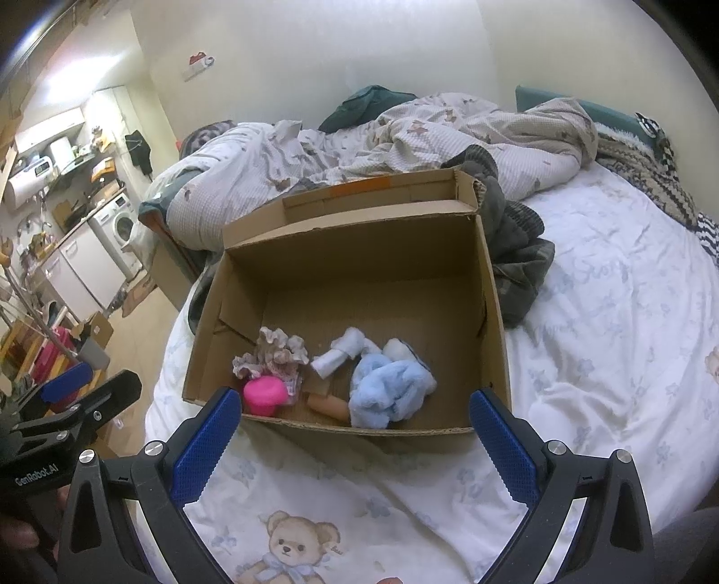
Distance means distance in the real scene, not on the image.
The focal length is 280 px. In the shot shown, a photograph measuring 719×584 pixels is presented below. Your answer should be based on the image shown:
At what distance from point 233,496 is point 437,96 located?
1680 mm

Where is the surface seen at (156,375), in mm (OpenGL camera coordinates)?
(-1002, -321, -1088)

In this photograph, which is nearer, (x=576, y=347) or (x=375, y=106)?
(x=576, y=347)

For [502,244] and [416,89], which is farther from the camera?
[416,89]

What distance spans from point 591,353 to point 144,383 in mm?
1627

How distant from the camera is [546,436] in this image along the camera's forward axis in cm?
19.8

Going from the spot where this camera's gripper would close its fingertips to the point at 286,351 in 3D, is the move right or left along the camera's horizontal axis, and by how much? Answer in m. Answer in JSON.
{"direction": "left", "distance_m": 0.077}

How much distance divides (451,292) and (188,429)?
0.295m

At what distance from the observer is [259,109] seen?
4.125 ft

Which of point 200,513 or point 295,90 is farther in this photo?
point 295,90

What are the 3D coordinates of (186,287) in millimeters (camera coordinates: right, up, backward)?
(-653, 91, -911)

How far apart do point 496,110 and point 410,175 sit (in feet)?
3.640

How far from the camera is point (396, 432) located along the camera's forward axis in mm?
166

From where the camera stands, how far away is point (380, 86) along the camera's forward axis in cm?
112.3

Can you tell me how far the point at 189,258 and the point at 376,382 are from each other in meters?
0.591

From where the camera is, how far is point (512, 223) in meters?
0.296

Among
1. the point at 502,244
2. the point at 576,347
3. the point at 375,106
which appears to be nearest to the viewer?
the point at 576,347

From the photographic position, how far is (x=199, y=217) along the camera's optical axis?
1.612 ft

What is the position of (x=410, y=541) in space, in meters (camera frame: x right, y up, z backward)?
(0.045, -0.194, -0.171)

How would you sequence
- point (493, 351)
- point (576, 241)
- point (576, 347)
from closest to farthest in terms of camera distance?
point (493, 351) < point (576, 347) < point (576, 241)

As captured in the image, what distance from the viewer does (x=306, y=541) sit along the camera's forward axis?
18.6cm

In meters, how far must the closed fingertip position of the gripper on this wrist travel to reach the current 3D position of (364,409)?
0.088

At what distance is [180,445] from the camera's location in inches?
2.57

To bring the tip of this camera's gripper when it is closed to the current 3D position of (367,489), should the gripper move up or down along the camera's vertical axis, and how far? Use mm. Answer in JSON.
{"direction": "down", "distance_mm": 125}

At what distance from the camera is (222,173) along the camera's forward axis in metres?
0.557

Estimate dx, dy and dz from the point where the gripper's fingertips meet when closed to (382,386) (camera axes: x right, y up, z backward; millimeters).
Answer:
(19, -23, -85)

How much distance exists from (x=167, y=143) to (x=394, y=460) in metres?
4.021
